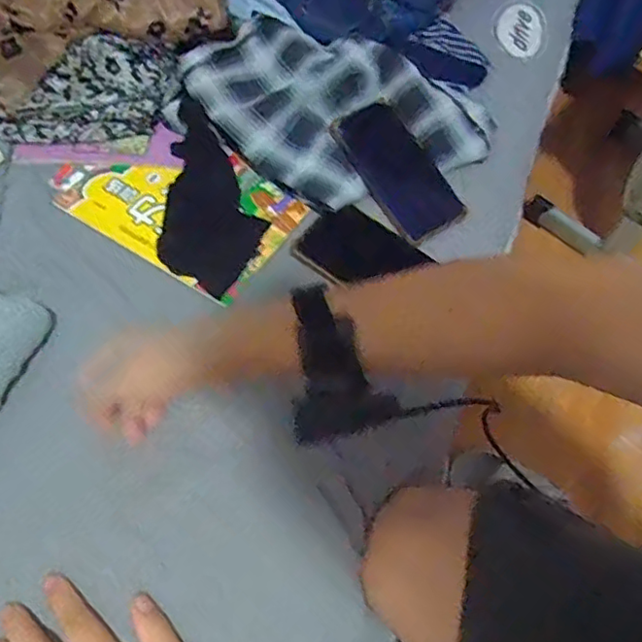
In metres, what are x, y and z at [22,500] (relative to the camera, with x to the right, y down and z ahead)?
(-0.223, 0.134, 0.443)

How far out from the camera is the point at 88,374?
0.450 metres

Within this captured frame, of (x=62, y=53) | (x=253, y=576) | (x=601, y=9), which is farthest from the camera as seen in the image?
(x=601, y=9)

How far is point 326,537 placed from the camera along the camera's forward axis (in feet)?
1.504

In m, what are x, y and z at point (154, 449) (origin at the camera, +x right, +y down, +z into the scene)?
(-0.128, 0.099, 0.456)

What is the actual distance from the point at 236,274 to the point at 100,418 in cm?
17.7

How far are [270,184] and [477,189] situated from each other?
8.55 inches

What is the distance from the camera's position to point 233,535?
17.68 inches

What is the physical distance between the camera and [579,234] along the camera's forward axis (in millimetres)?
1049

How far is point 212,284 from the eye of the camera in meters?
0.542

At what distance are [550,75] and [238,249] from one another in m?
0.502

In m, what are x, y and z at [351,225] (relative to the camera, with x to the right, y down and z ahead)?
(0.029, -0.091, 0.568)

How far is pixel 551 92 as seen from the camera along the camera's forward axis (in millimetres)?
786

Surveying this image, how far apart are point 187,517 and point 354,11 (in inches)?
23.64

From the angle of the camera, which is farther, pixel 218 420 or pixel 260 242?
pixel 260 242

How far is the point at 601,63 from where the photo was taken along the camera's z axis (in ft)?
3.848

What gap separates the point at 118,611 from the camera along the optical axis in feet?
1.349

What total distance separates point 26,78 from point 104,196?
0.139 metres

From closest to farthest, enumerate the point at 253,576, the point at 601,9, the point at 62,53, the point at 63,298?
1. the point at 253,576
2. the point at 63,298
3. the point at 62,53
4. the point at 601,9

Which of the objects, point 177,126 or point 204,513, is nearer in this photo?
point 204,513

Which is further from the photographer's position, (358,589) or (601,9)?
(601,9)

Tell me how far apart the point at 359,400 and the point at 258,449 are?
0.121 metres

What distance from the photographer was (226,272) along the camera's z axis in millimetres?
547
